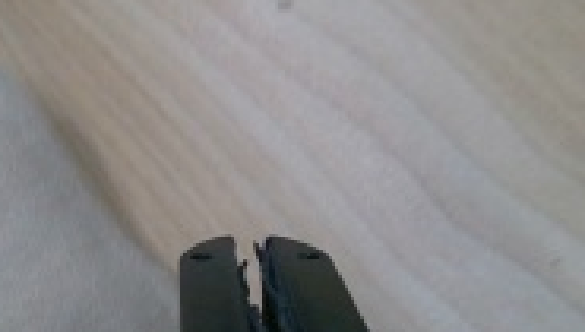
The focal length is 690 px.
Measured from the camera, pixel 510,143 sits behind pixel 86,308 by 3.6 centimetres.
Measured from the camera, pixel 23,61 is 17.3 centimetres away.
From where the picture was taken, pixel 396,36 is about 18.2 centimetres away.
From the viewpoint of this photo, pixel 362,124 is 17.1 centimetres away.
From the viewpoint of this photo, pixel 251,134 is 16.8 centimetres away.
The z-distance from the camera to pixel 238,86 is 17.3 centimetres.
